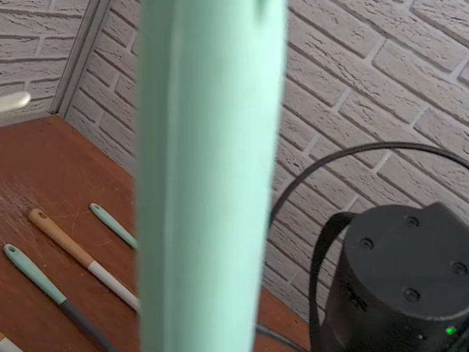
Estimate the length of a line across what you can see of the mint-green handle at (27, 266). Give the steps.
Real size ≈ 11.3 cm
Endpoints: (5, 244), (63, 302)
Size in pixels = √((63 - 5)² + (302 - 244)²) = 82 px
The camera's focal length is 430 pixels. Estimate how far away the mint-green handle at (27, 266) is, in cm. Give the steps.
Distance from the camera = focal length · real size / size in pixels = 430 · 11.3 / 82 = 59.3 cm
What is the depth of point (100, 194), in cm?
79.5
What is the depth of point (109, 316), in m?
0.60
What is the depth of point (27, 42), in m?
0.79
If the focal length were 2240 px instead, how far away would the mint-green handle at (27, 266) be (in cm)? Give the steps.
Distance from the camera = focal length · real size / size in pixels = 2240 · 11.3 / 82 = 308.7 cm
